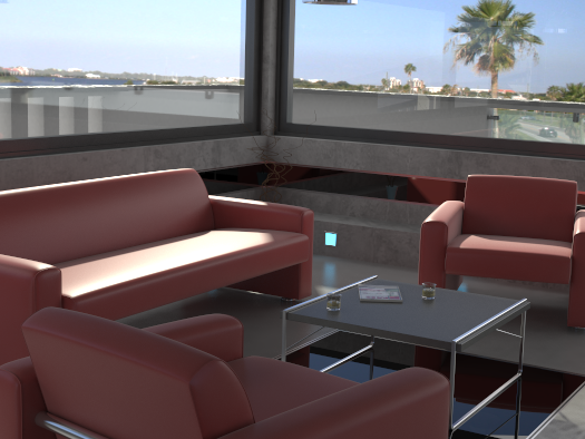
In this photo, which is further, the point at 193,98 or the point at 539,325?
the point at 193,98

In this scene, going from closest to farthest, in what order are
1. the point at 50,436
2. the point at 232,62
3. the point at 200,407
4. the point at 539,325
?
the point at 200,407 < the point at 50,436 < the point at 539,325 < the point at 232,62

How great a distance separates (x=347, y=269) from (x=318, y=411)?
5.18 metres

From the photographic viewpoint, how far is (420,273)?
657 centimetres

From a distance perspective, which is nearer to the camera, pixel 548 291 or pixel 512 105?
pixel 548 291

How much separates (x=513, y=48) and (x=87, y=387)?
590cm

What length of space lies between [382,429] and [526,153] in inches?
213

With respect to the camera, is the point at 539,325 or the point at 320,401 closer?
the point at 320,401

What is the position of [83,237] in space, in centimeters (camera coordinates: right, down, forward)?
(-126, 11, 602)

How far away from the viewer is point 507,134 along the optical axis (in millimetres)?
8188

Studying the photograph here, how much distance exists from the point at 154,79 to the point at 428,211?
2.55 metres

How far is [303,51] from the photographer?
9.13m

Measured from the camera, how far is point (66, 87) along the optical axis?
720cm

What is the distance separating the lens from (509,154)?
811 centimetres

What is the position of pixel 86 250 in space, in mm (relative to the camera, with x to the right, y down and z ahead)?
(-1241, 184, 6035)

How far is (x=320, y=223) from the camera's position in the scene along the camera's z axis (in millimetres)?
8590

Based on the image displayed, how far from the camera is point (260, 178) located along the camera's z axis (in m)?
9.21

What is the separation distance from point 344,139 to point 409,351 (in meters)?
3.44

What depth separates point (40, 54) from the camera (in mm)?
6953

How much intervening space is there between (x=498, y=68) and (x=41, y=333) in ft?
19.2

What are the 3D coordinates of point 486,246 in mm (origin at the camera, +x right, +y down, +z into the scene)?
(1269, 178, 6412)

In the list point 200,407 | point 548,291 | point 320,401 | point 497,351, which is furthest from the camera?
point 548,291

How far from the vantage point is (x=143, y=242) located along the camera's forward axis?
647cm
